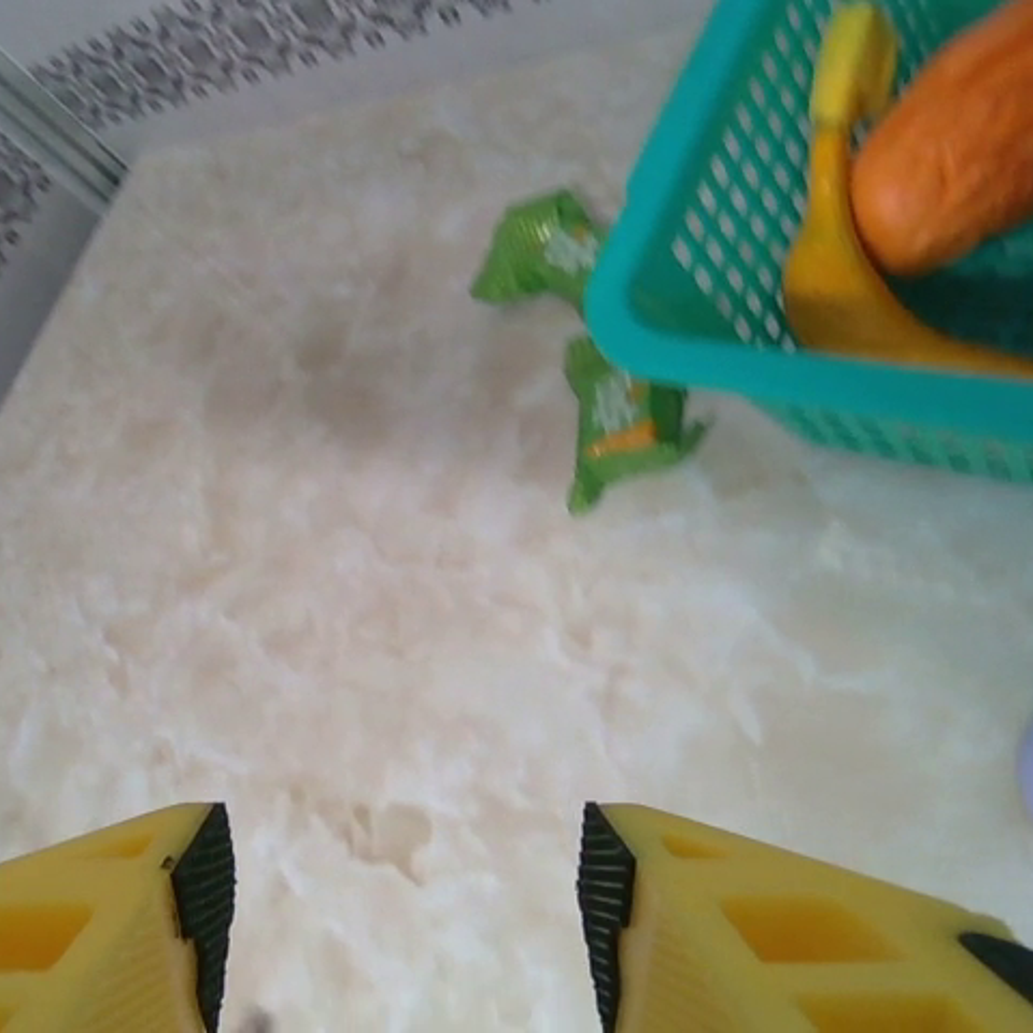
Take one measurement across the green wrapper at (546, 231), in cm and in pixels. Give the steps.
Actual span: about 5.4 cm
Endpoints: (526, 297), (560, 191)
Apparent span = sqrt((560 - 526)^2 + (297 - 191)^2) = 111 px
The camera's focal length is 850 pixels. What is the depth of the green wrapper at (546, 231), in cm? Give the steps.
Depth = focal length * actual span / apparent span = 850 * 5.4 / 111 = 41.4 cm
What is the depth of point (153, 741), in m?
0.434
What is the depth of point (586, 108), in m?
0.451
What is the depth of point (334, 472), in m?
0.443
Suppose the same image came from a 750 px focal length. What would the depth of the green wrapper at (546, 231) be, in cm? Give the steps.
Depth = focal length * actual span / apparent span = 750 * 5.4 / 111 = 36.5 cm
